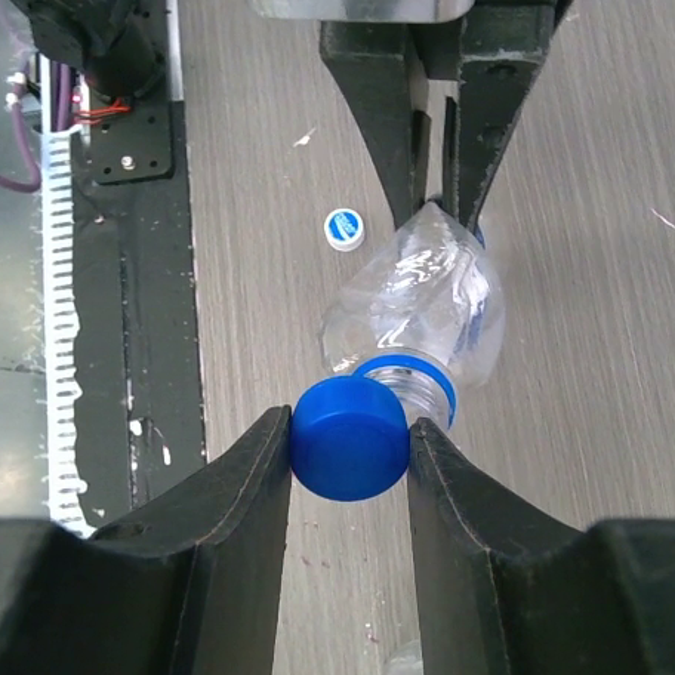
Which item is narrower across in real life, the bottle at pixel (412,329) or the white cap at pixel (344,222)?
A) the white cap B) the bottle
A
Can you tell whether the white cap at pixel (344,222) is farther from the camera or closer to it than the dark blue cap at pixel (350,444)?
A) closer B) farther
B
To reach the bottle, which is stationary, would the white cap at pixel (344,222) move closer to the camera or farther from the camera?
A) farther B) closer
B
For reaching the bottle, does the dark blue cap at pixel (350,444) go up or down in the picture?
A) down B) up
B
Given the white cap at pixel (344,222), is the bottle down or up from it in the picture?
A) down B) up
A
